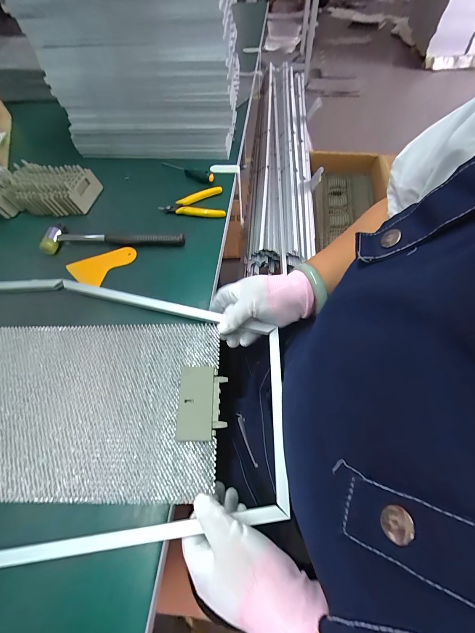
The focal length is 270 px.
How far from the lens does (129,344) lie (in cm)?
36.3

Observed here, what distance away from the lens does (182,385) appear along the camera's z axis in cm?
33.4

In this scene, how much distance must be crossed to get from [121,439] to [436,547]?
294 mm

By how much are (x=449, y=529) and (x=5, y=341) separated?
0.481 m

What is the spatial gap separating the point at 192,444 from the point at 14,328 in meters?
0.295

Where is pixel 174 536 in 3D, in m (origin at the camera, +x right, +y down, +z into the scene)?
(-0.060, 0.209, 0.258)

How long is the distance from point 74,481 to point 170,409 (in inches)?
4.63

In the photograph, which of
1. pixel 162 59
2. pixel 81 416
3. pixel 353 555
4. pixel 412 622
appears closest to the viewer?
pixel 412 622

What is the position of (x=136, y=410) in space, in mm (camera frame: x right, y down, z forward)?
(-121, 113, 326)

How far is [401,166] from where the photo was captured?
0.848 feet

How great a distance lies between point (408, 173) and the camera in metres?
0.245

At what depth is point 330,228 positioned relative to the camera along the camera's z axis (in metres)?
0.864

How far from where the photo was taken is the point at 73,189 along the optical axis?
1.621 ft

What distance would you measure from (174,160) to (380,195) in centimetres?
68.9

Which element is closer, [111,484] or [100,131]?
[111,484]

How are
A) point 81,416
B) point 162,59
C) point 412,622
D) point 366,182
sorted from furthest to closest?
point 366,182 → point 162,59 → point 81,416 → point 412,622

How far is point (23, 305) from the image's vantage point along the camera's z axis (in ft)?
1.393

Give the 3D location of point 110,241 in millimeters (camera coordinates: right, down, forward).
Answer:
(-218, -128, 468)

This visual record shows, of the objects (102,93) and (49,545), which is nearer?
(49,545)

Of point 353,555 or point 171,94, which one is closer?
point 353,555

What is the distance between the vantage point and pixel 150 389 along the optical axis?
0.337 meters

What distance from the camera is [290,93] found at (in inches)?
39.99
